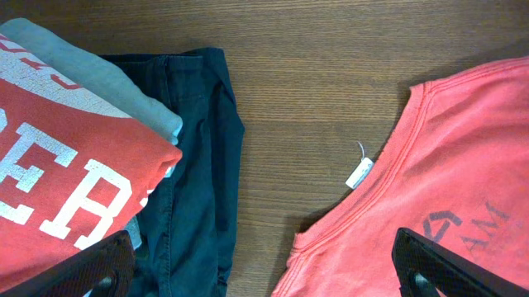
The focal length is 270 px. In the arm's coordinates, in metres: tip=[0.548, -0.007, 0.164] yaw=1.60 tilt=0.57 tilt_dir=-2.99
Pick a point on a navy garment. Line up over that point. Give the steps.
Navy garment: pixel (194, 165)
Where the gripper would land: (278, 202)
Gap right in the picture ≈ -0.073 m
Gap up in the picture ≈ 0.035 m
Picture right, in the arm's axes = (cos(yaw), sin(yaw)) = (cos(1.60), sin(1.60)) = (-0.029, 1.000)
Picture up, in the arm's axes = (-sin(yaw), cos(yaw)) = (-1.000, -0.029)
Move = gap right * picture right + gap up * picture up = -0.073 * (-0.029, 1.000) + 0.035 * (-1.000, -0.029) = (-0.033, -0.074) m
Goal = tip + move = (0.548, -0.007) + (-0.033, -0.074) = (0.515, -0.081) m
Length of the move = sqrt((-0.033)^2 + (-0.074)^2) = 0.081 m
Lined up before the move (within 0.02 m)? 0.081 >= 0.02, so no
